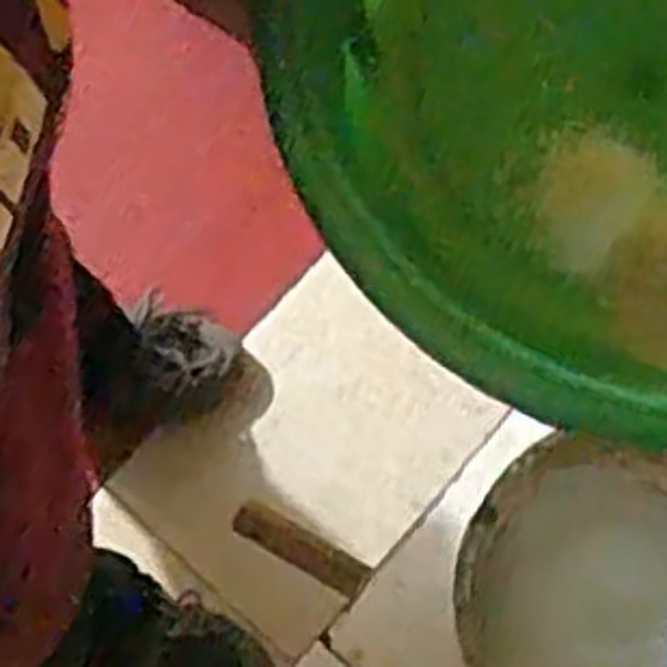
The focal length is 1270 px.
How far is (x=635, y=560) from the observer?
1.743 ft

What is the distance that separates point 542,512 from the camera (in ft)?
1.81

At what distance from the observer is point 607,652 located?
534mm

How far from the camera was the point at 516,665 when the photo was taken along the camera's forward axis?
54.9 centimetres

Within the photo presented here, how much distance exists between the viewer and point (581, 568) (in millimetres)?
541

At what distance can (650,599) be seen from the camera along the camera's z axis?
52.8cm

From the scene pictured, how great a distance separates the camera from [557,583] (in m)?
0.54

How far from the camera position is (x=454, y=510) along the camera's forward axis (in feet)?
1.89

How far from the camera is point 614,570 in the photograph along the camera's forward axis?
536 mm
